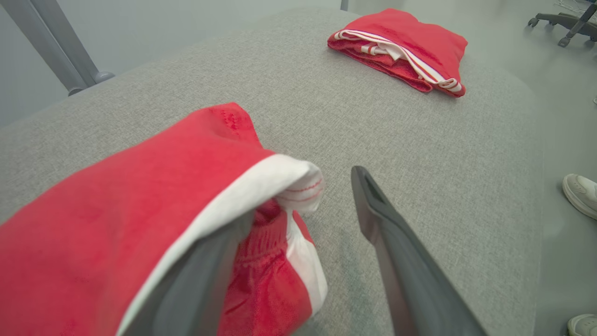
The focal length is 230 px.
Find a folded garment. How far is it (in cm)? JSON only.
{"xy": [410, 42], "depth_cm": 26.3}
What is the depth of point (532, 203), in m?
0.191
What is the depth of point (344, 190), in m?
0.173
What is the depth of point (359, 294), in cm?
13.3
